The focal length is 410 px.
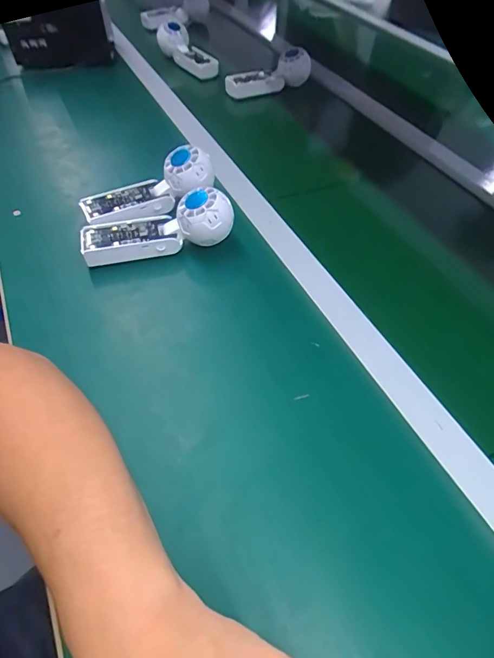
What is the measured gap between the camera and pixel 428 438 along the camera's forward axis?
1.154 feet

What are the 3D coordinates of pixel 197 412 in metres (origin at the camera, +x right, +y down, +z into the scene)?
(-0.042, 0.072, 0.349)

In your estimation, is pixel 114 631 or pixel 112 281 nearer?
pixel 114 631

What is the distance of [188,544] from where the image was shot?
0.306 metres

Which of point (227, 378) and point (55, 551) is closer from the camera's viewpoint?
point (55, 551)

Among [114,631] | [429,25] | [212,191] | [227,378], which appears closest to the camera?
[114,631]

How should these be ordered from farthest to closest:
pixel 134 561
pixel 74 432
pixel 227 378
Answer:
pixel 227 378 → pixel 74 432 → pixel 134 561

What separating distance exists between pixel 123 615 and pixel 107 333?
272 mm

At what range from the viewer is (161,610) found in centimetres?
19.5

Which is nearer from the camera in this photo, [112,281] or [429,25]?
[112,281]

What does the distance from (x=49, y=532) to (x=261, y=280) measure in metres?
0.313

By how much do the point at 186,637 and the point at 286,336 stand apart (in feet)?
0.869

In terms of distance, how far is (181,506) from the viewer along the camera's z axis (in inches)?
12.42

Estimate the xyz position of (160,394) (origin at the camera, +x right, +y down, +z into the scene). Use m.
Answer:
(-0.076, 0.058, 0.360)

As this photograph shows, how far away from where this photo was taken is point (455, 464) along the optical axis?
1.122ft

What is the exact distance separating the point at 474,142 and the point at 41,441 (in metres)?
1.569

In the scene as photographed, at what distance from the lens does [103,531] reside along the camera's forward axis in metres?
0.213

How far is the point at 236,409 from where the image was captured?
0.354 m

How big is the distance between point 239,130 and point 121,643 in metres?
0.888

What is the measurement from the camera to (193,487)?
32.2 cm

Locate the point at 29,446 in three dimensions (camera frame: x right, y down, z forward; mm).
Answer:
(-131, 71, 245)

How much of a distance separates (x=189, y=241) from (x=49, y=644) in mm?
443

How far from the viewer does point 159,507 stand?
0.314 metres
